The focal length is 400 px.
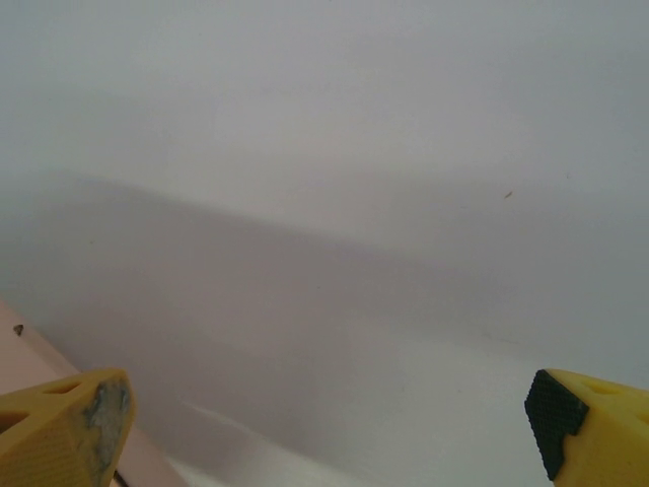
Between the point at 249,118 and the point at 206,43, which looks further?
the point at 206,43

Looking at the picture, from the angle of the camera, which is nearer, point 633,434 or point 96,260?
point 633,434

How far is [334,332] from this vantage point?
226mm

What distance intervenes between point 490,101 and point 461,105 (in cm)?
1.8

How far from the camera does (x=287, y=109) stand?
29.1 centimetres

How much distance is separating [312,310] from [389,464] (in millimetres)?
89

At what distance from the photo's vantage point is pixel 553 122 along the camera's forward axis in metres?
0.249

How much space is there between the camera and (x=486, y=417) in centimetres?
19.6

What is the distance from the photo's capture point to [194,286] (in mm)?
252

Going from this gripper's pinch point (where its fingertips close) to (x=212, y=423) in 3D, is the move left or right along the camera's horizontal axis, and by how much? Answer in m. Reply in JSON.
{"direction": "left", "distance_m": 0.064}

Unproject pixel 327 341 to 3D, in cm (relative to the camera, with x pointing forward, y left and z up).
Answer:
(22.4, 0.0, -5.6)

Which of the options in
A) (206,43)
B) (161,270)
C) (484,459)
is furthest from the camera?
(206,43)

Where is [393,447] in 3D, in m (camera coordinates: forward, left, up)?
(0.199, -0.034, -0.103)

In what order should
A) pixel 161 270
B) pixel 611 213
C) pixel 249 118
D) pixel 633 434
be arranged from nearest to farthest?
pixel 633 434 < pixel 611 213 < pixel 161 270 < pixel 249 118

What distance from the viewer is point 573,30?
271mm

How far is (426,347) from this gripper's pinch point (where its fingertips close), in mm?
133

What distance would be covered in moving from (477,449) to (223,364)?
142 millimetres

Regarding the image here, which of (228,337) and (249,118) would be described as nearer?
(228,337)

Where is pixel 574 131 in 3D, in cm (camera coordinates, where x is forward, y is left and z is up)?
(24.4, -15.4, 6.9)

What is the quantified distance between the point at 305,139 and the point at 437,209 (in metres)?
0.104

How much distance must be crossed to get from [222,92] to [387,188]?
0.514 feet

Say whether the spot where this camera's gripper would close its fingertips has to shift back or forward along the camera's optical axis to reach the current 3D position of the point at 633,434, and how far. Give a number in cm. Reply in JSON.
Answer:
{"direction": "back", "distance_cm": 3.0}

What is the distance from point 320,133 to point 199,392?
18.4 cm

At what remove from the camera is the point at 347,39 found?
0.306 m

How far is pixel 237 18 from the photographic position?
337 mm

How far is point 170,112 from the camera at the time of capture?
1.022 ft

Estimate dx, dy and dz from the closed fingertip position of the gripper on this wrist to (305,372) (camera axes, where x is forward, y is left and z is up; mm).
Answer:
(126, 13, -36)
